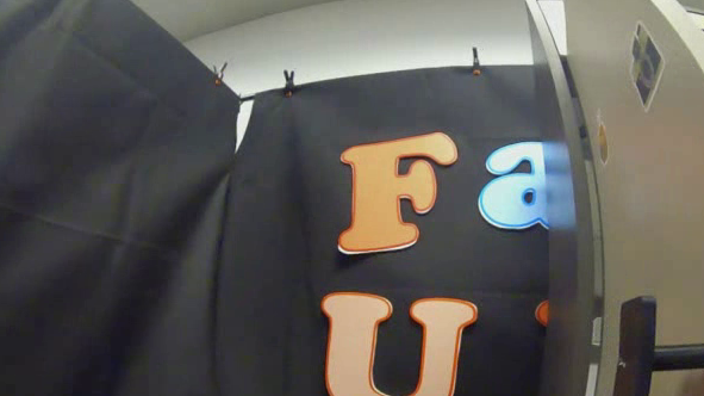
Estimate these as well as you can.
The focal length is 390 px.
closer: the point at x=67, y=153 or the point at x=284, y=162 ... The point at x=67, y=153.
the point at x=496, y=385 observed depth ... 62.5 centimeters.
depth of the point at x=269, y=153 ... 99.6 centimeters.
